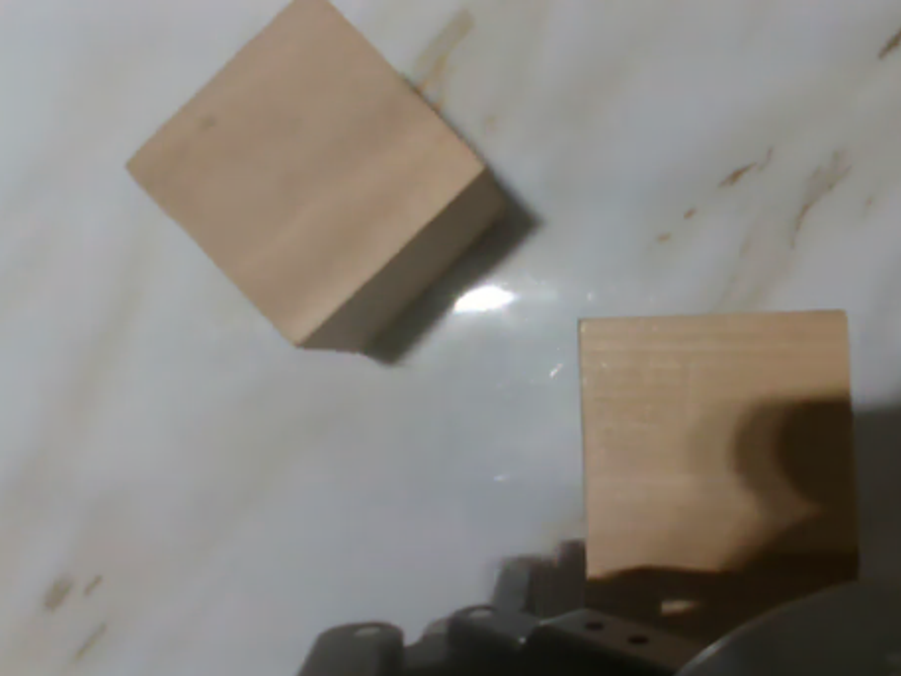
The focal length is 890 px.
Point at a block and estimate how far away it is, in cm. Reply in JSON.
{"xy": [313, 174], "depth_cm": 20.0}
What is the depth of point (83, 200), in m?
0.262
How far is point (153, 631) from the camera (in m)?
0.258
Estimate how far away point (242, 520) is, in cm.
25.9
